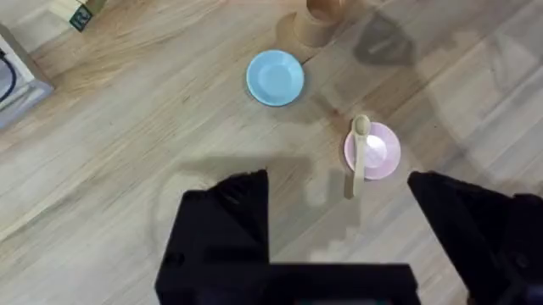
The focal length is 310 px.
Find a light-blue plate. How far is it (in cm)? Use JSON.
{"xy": [274, 70], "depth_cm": 43.1}
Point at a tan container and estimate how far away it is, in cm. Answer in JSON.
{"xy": [319, 18], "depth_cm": 40.7}
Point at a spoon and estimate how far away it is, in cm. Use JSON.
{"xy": [361, 125], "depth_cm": 42.4}
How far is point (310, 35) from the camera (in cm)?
41.7
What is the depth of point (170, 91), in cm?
41.9
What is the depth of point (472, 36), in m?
0.470
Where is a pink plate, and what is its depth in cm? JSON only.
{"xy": [383, 149], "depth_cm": 42.9}
